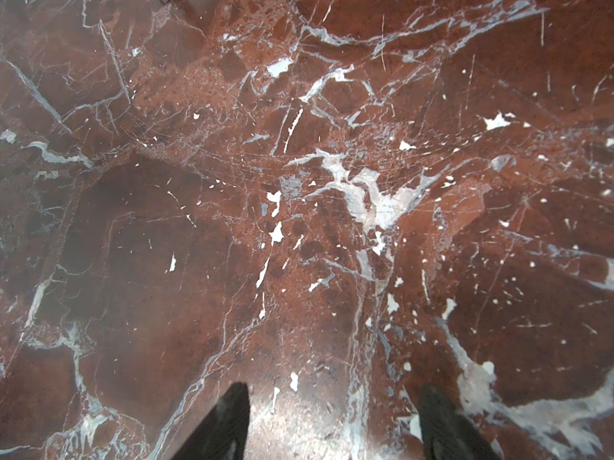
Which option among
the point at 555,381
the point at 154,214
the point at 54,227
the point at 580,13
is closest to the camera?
the point at 555,381

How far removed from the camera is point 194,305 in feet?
0.669

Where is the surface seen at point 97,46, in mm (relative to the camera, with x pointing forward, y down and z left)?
(335, -186, 224)

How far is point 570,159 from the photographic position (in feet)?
0.451

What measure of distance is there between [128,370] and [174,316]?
0.047m

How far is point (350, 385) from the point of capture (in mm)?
153

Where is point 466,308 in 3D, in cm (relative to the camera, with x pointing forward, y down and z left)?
(14.0, 3.6, -8.0)

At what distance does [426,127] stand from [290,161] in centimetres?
8.9

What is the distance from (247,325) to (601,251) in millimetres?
187

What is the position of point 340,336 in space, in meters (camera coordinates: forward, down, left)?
(0.161, 0.055, -0.019)

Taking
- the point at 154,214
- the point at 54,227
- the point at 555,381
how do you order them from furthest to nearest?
the point at 54,227, the point at 154,214, the point at 555,381

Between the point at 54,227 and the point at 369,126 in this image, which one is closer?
the point at 369,126

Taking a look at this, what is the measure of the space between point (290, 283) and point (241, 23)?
0.215 metres

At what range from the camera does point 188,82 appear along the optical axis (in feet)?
0.865

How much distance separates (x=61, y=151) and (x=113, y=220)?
0.119m

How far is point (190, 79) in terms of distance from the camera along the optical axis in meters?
0.263

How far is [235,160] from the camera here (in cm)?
22.1

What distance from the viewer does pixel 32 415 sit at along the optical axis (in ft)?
0.773

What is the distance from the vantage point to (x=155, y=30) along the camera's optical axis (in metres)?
0.302

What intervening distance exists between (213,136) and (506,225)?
208 mm

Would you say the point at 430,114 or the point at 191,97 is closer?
the point at 430,114

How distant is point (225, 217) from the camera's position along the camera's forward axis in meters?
0.212

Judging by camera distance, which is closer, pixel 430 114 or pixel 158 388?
pixel 430 114
